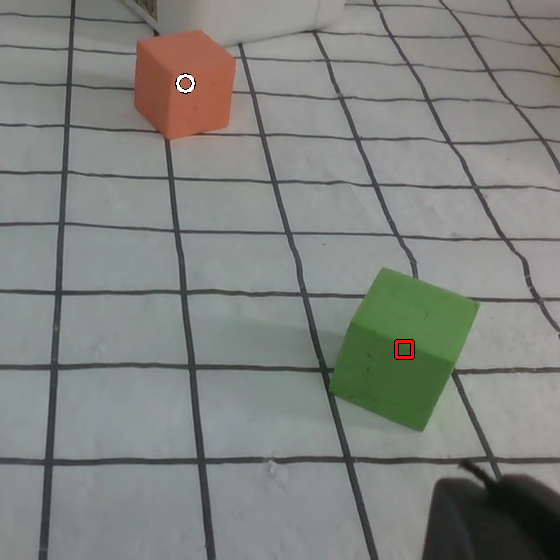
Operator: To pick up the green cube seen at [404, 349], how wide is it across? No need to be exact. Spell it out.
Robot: thirty-seven millimetres
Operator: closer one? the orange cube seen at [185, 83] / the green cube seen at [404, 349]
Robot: the green cube
